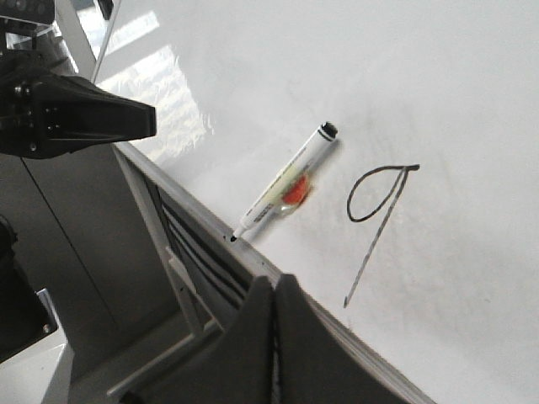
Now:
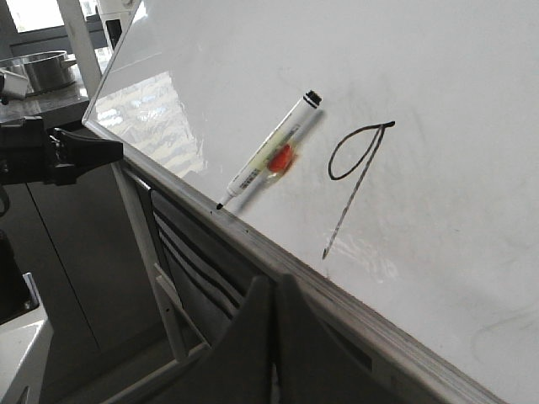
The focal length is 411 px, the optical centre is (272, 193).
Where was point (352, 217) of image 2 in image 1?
[374, 266]
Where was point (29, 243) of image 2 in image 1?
[40, 231]
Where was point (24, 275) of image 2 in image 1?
[39, 293]
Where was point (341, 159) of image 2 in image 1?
[361, 199]
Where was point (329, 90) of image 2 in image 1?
[346, 116]
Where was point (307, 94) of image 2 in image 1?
[323, 127]
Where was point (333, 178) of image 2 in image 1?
[352, 219]
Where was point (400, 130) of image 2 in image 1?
[425, 176]
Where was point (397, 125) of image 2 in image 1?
[422, 170]
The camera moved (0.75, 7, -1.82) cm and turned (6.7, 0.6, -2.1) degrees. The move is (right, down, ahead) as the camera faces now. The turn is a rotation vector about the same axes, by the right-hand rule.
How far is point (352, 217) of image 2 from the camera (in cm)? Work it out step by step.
In image 1: (374, 266)
Lens distortion: small
Without the rotation = (374, 266) rotated by (-6.7, -0.6, 2.1) degrees = (369, 320)
Parallax in y = 320 - 217 = 103 px
Pixels from centre = 320 - 193 = 127 px
Depth = (focal length * move down - pixels from centre * move ahead) / parallax = (411 * 7 - 127 * (-1.82)) / 103 = (2877 - (-231.14)) / 103 = 3108.14 / 103 = 30.2 cm
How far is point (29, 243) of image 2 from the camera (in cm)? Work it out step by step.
In image 1: (40, 231)
Lens distortion: small
Without the rotation = (40, 231) rotated by (-6.7, -0.6, 2.1) degrees = (28, 272)
Parallax in y = 272 - 243 = 29 px
Pixels from centre = 272 - 193 = 79 px
Depth = (focal length * move down - pixels from centre * move ahead) / parallax = (411 * 7 - 79 * (-1.82)) / 29 = (2877 - (-143.78)) / 29 = 3020.78 / 29 = 104.2 cm
